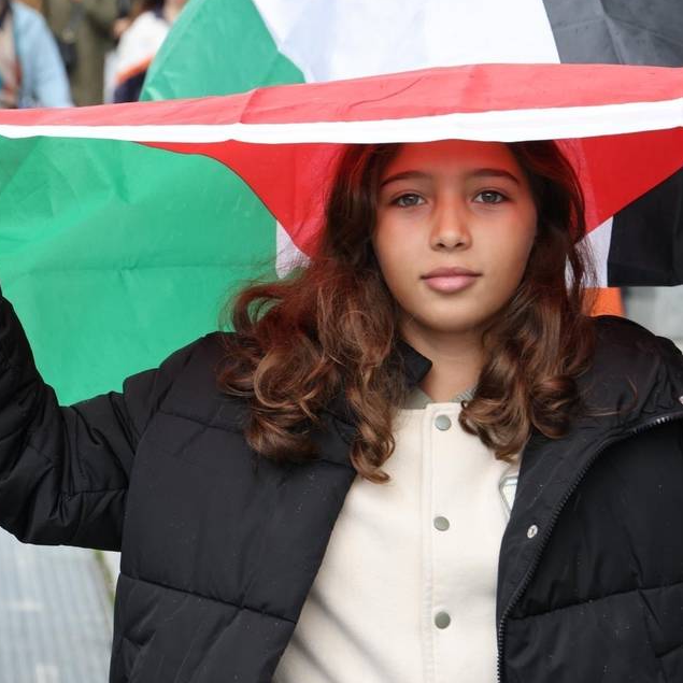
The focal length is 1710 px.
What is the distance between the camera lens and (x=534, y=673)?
2.23 m

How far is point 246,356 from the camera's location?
2.51 meters

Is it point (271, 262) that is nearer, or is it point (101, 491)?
point (101, 491)

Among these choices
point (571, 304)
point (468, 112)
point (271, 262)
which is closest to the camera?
point (468, 112)

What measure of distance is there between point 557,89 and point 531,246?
44 cm

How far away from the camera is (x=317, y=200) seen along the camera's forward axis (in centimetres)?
292

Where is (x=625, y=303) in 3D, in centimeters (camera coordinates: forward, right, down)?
(924, 154, -20)

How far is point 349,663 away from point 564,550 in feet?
1.12

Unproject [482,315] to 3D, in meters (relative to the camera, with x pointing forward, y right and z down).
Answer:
(2.44, 0.20, -0.04)

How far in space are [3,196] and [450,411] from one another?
848mm

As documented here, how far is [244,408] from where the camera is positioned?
8.00 ft

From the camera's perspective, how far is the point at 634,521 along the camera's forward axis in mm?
2323

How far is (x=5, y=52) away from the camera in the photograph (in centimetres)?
972

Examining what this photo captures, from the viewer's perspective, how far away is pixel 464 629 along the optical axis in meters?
2.32

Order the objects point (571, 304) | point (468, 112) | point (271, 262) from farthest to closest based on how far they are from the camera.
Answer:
point (271, 262), point (571, 304), point (468, 112)

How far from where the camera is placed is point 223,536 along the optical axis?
2342mm

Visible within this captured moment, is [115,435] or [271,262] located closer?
[115,435]

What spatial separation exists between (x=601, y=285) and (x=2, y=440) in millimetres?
1113

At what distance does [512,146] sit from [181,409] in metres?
0.61

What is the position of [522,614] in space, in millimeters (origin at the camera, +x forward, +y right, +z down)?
(2241, 237, 358)

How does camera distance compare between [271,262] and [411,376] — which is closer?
[411,376]

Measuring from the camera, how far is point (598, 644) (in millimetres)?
2258

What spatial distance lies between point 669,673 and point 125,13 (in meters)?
11.0
